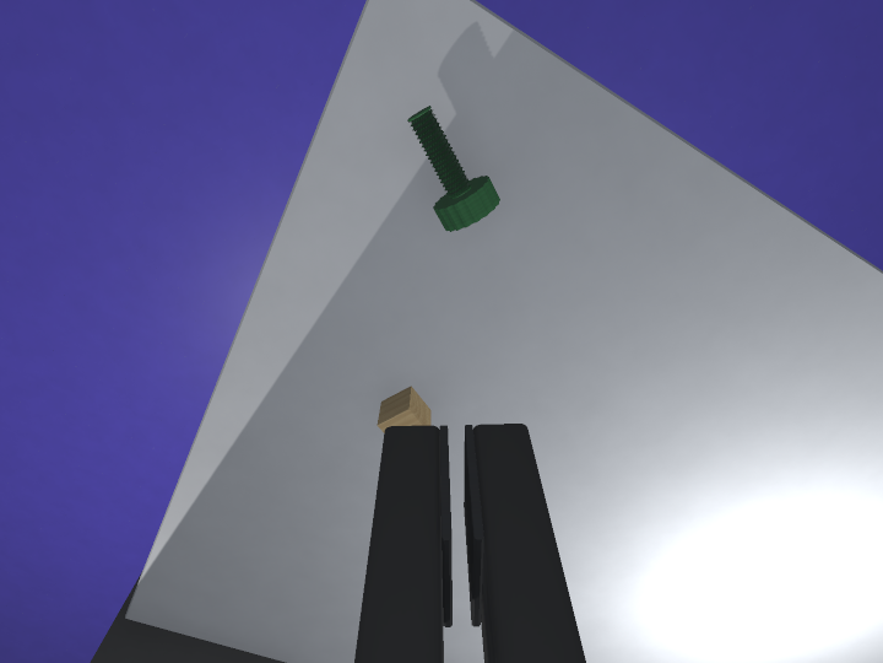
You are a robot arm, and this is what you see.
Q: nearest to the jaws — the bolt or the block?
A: the bolt
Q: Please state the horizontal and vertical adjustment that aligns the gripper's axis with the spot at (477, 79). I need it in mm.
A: 27 mm right; 60 mm up
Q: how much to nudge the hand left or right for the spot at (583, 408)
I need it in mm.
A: 146 mm right
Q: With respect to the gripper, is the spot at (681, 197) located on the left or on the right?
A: right
